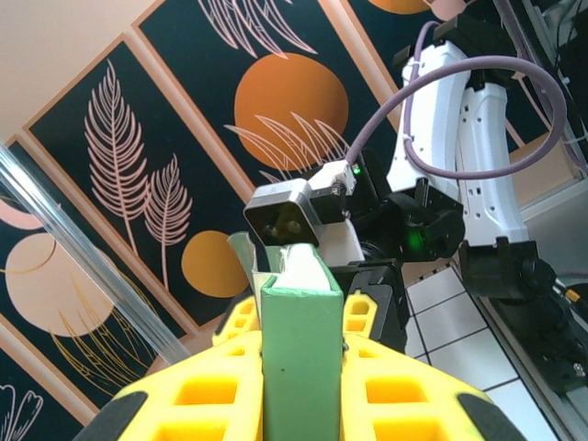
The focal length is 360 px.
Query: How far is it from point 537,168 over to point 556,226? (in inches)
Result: 5.3 in
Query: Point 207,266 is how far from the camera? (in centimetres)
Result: 88.6 cm
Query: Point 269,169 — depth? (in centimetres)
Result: 77.6 cm
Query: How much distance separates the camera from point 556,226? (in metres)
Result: 0.636 m
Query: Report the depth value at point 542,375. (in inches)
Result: 16.5 in
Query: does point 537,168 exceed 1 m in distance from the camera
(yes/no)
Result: no
